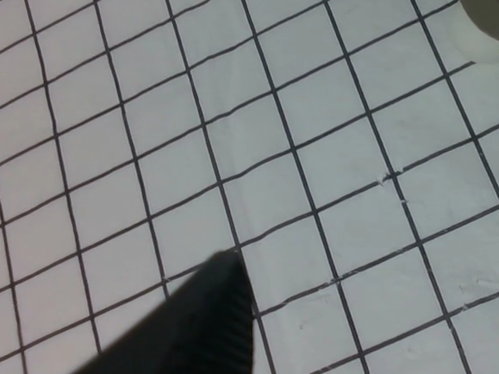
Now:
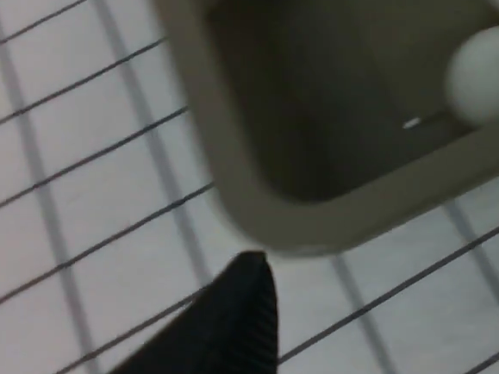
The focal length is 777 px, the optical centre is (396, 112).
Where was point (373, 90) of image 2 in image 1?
out of view
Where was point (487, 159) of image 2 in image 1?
out of view
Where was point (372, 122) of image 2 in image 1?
out of view
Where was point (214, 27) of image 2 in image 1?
out of view
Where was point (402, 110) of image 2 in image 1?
out of view
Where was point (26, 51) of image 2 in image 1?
out of view
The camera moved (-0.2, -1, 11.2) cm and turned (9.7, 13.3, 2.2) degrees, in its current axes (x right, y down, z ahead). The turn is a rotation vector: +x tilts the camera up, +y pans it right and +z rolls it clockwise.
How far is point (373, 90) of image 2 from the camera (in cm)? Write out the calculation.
In image 1: out of view, so can't triangulate
Estimated depth ≈ 33.0 cm
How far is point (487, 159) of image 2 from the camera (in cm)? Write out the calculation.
In image 1: out of view, so can't triangulate
Estimated depth ≈ 21.6 cm
